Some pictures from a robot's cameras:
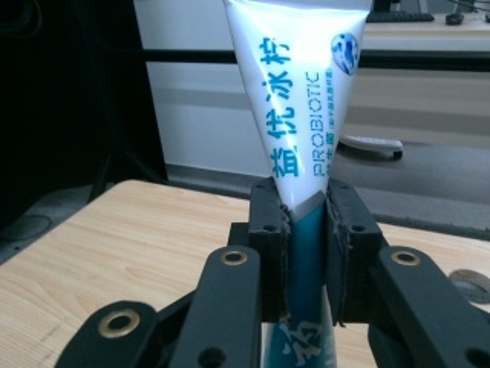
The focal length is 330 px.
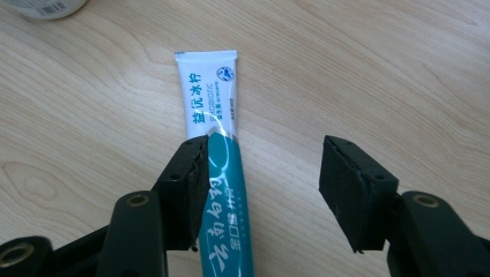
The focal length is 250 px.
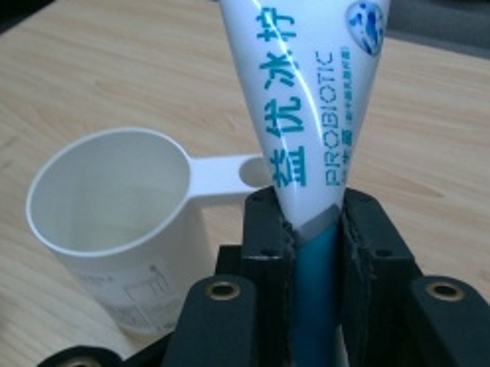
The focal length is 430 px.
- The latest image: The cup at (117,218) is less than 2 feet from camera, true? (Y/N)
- Y
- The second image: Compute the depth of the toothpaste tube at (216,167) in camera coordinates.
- 0.5 feet
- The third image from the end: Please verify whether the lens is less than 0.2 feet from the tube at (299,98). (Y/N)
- N
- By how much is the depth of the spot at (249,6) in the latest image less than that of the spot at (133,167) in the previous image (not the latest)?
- 0.3 feet
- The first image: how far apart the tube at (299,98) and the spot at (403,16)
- 5.1 feet
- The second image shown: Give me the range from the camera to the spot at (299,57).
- 0.7 feet
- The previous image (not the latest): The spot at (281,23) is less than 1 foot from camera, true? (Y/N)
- Y
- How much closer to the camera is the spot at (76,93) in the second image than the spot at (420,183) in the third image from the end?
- 4.7 feet
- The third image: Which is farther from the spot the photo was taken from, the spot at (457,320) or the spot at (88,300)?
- The spot at (88,300)
